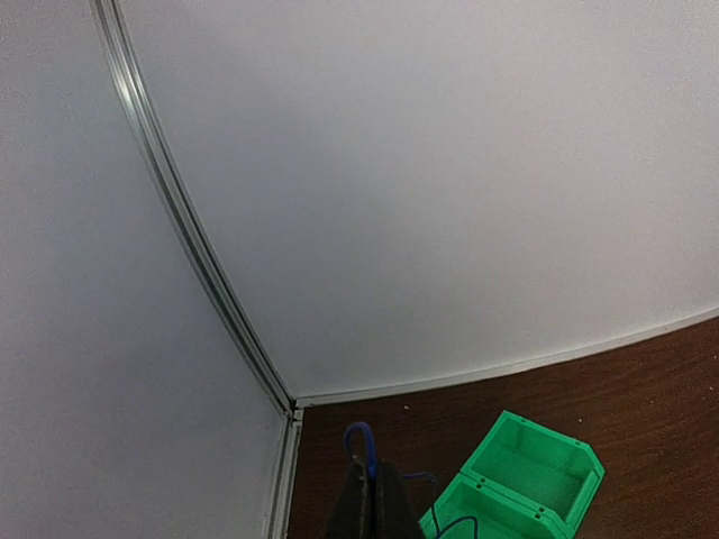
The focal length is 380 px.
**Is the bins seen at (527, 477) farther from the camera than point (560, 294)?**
No

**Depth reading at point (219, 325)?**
58.6 cm

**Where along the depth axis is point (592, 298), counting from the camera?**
60.6 cm

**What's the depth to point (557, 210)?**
52.0 cm

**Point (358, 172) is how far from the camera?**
50.0 cm

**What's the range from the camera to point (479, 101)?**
44.1 cm

